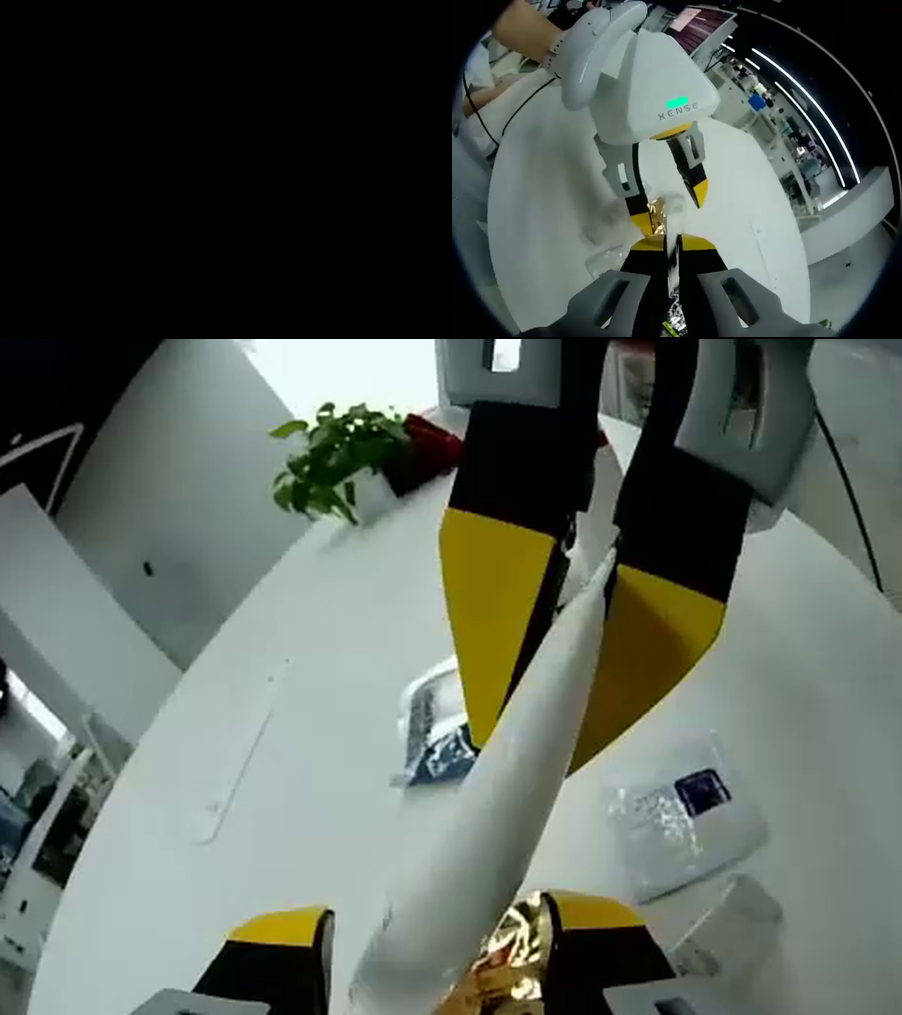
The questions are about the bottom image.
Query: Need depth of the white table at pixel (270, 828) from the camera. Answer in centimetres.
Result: 27.7 centimetres
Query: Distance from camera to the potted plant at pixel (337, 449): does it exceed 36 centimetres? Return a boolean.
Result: true
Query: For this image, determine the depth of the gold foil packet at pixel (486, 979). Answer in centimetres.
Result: 13.4 centimetres
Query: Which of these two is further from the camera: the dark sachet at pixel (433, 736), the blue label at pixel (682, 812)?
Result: the dark sachet
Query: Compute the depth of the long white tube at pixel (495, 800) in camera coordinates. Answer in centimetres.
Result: 6.4 centimetres
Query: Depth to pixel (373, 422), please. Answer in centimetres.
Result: 81.6 centimetres
